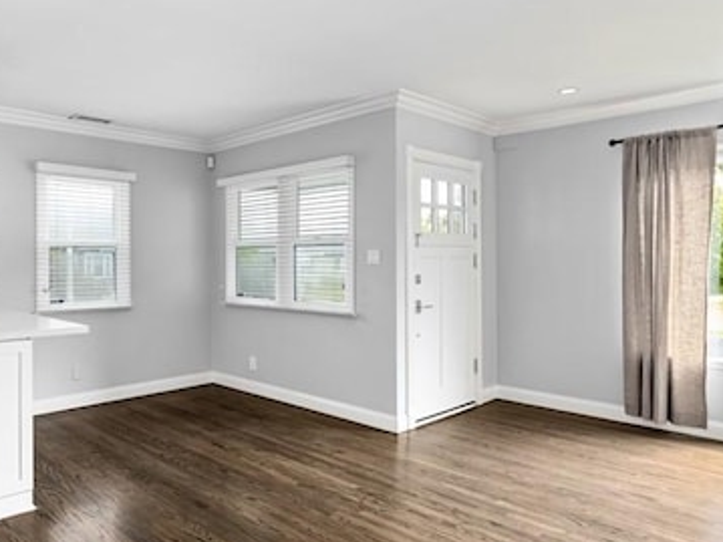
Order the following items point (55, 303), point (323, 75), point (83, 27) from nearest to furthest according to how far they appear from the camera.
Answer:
point (83, 27)
point (323, 75)
point (55, 303)

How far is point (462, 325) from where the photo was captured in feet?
17.9

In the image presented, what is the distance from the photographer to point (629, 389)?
5074 millimetres

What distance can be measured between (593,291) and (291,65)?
3.17 meters

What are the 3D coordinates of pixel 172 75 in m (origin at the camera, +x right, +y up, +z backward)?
(-1.32, 1.35, -4.06)

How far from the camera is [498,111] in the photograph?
544 cm

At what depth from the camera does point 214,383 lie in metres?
6.25

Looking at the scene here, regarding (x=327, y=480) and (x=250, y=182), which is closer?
(x=327, y=480)

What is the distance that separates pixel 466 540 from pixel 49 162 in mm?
4470

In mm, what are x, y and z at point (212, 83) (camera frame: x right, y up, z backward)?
(-1092, 1349, -4278)

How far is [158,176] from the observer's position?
19.2ft

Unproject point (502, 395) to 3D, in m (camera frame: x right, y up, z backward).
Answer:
(1.32, -1.21, -5.93)

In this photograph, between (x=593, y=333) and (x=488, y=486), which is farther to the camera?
(x=593, y=333)

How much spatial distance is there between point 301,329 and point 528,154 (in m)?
2.63

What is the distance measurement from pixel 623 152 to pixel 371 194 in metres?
2.06

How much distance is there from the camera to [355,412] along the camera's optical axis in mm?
4991

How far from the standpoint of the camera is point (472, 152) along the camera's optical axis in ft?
18.5

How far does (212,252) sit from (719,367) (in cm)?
464

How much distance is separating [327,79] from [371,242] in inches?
51.9

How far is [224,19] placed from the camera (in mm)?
3178

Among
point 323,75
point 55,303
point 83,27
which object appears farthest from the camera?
point 55,303

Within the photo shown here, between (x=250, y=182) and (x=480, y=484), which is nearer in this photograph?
(x=480, y=484)

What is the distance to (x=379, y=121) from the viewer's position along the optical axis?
15.8 feet
